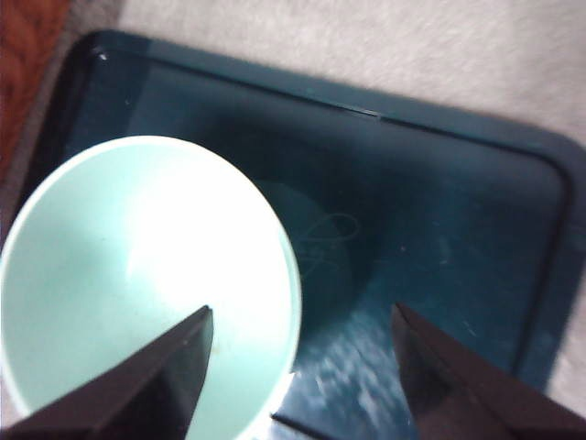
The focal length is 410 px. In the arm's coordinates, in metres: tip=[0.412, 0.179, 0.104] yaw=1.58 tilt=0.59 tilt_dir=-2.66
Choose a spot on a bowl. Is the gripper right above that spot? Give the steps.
Bowl: pixel (145, 231)
Spot straight below the gripper: (342, 306)
Gap right in the image: about -0.094 m
Gap up in the image: about 0.033 m
Image right, in the arm's axes = (cos(yaw), sin(yaw)) = (cos(1.58), sin(1.58)) = (-0.009, 1.000)
Image up, in the arm's axes = (-sin(yaw), cos(yaw)) = (-1.000, -0.009)
Move = gap right * image right + gap up * image up = -0.094 * (-0.009, 1.000) + 0.033 * (-1.000, -0.009) = (-0.032, -0.094) m
Goal = tip + move = (0.412, 0.179) + (-0.032, -0.094) = (0.380, 0.085) m
Distance to move = sqrt((-0.032)^2 + (-0.094)^2) = 0.099 m
Lined up (within 0.02 m)? 0.099 >= 0.02, so no
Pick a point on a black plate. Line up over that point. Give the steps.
Black plate: pixel (444, 211)
Spot straight below the gripper: (342, 306)
Gap right in the image: about 0.043 m
Gap up in the image: about 0.041 m
Image right, in the arm's axes = (cos(yaw), sin(yaw)) = (cos(1.58), sin(1.58)) = (-0.009, 1.000)
Image up, in the arm's axes = (-sin(yaw), cos(yaw)) = (-1.000, -0.009)
Move = gap right * image right + gap up * image up = 0.043 * (-0.009, 1.000) + 0.041 * (-1.000, -0.009) = (-0.041, 0.043) m
Goal = tip + move = (0.412, 0.179) + (-0.041, 0.043) = (0.371, 0.222) m
Distance to move = sqrt((-0.041)^2 + 0.043^2) = 0.059 m
Lined up before moving (within 0.02 m)? 0.059 >= 0.02, so no
